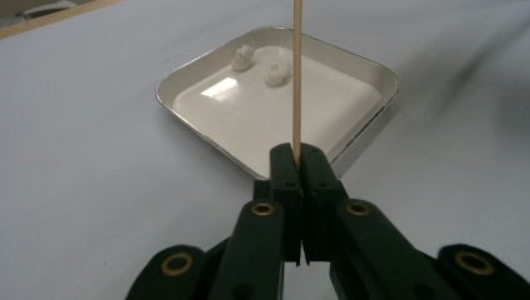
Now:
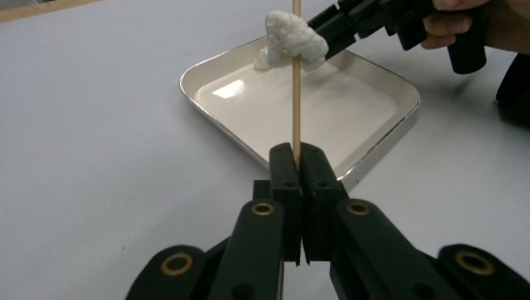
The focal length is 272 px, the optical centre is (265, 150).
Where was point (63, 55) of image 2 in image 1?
[39, 74]
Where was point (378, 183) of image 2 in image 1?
[361, 176]
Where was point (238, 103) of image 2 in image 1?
[217, 107]
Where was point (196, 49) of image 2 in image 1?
[174, 55]
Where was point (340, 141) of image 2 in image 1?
[322, 137]
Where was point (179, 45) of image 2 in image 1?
[156, 53]
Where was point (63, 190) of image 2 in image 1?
[46, 214]
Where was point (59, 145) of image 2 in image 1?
[40, 168]
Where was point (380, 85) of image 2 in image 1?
[360, 75]
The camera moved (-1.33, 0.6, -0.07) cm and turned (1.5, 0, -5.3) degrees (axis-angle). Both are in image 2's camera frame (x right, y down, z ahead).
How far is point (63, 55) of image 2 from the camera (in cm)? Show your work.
Same point in image 1: (39, 74)
Lens distortion: small
Without the rotation = (39, 74) rotated by (-1.5, 0, 5.3) degrees = (48, 61)
Parallax in x = 48 - 63 = -15 px
Pixels from centre = 48 - 265 = -217 px
Depth = (focal length * move right - pixels from centre * move ahead) / parallax = (272 * (-1.33) - (-217) * (-0.07)) / (-15) = (-361.76 - 15.19) / (-15) = -376.95 / (-15) = 25.1 cm
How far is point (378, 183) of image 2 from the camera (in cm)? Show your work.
Same point in image 1: (361, 176)
Lens distortion: small
Without the rotation = (361, 176) rotated by (-1.5, 0, 5.3) degrees = (358, 192)
Parallax in x = 358 - 378 = -20 px
Pixels from centre = 358 - 265 = 93 px
Depth = (focal length * move right - pixels from centre * move ahead) / parallax = (272 * (-1.33) - 93 * (-0.07)) / (-20) = (-361.76 - (-6.51)) / (-20) = -355.25 / (-20) = 17.8 cm
